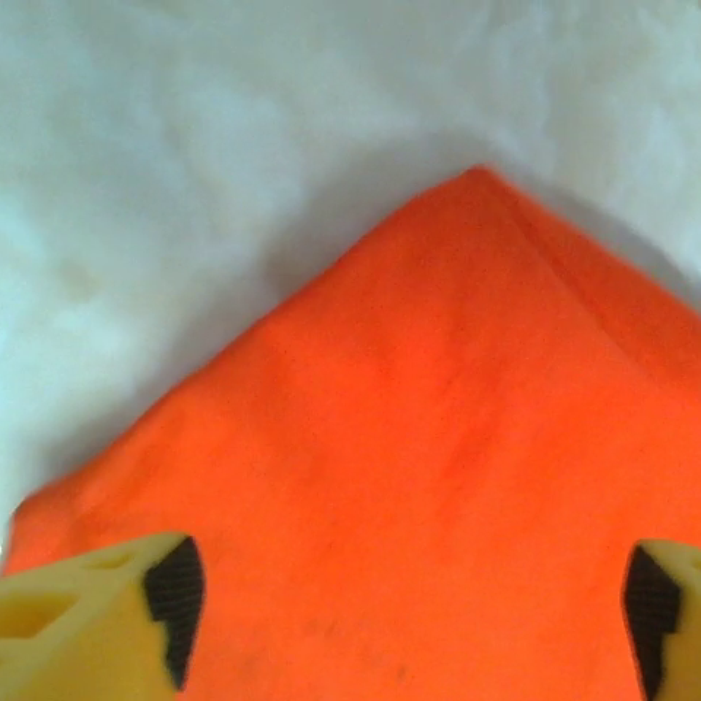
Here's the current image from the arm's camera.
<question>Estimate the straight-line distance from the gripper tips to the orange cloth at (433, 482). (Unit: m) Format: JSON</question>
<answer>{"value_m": 0.08}</answer>
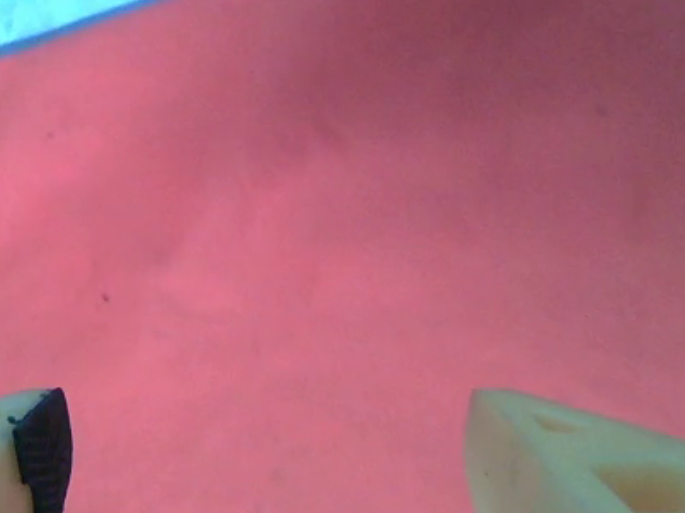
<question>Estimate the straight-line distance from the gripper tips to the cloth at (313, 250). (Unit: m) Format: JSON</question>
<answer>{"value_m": 0.09}</answer>
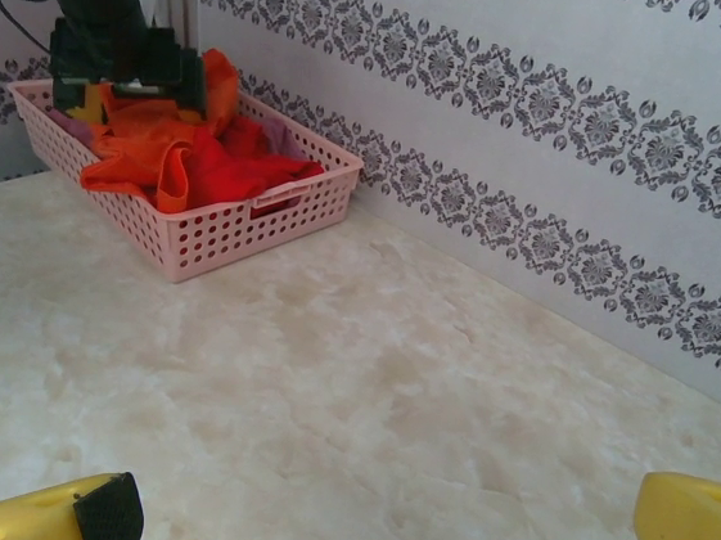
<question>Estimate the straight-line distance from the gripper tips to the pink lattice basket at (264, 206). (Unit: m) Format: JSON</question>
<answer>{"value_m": 0.44}</answer>
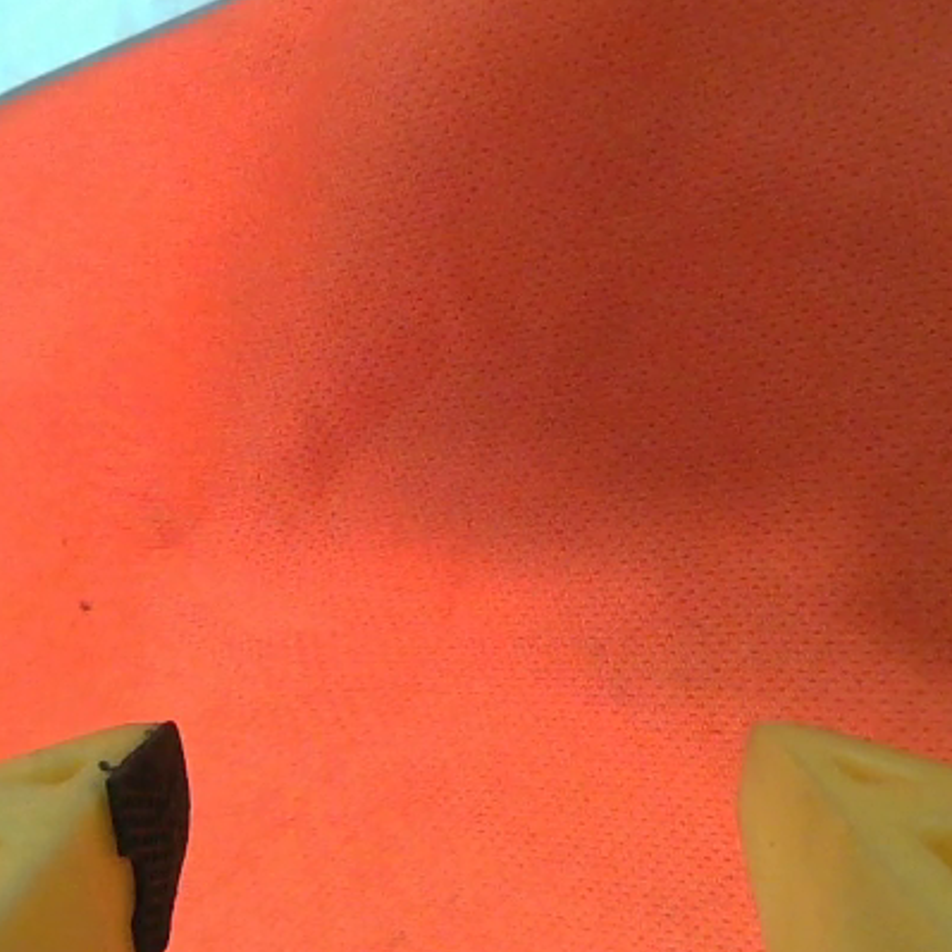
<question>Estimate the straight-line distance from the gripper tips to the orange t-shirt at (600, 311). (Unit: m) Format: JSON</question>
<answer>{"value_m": 0.06}</answer>
